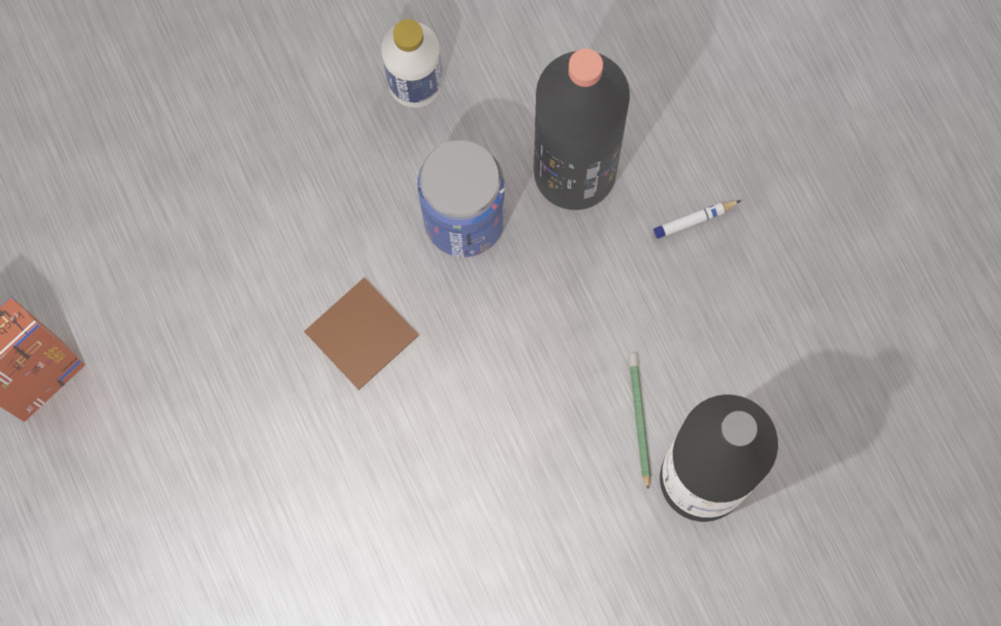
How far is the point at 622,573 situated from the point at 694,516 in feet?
0.310

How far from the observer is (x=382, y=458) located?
185.4 centimetres

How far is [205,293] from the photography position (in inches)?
74.61

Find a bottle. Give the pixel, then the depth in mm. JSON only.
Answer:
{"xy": [412, 63], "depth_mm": 1835}

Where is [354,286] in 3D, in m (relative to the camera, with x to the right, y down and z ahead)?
(-0.152, -0.028, 1.889)

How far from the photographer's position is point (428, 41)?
72.33 inches

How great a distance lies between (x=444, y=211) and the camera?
1.759m

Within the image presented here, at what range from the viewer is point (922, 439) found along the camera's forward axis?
72.98 inches

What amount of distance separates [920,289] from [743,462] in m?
0.414

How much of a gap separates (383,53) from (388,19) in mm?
125

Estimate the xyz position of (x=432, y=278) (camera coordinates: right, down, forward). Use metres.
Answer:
(-0.071, -0.036, 1.896)

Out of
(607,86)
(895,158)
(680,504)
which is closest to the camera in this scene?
(607,86)

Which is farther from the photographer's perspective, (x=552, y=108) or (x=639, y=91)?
(x=639, y=91)

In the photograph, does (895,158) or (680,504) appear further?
(895,158)

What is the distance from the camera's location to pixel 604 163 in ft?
5.843

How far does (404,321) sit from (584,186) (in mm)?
234

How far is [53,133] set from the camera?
1.936m

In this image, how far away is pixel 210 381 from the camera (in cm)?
187.4
